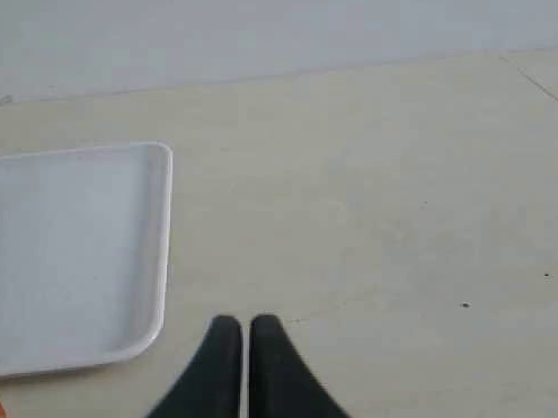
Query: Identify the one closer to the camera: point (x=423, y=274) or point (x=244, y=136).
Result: Point (x=423, y=274)
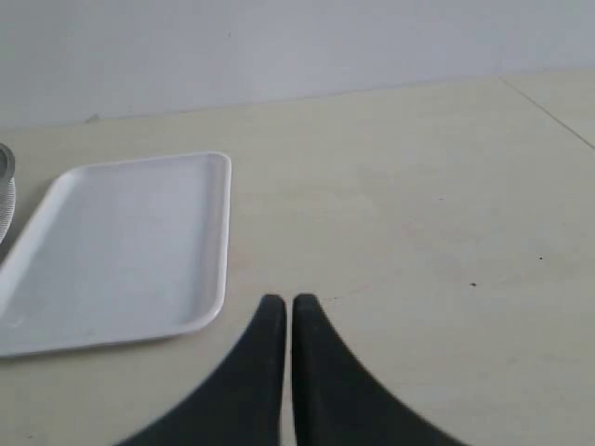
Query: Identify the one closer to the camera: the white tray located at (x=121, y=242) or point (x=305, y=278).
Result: Point (x=305, y=278)
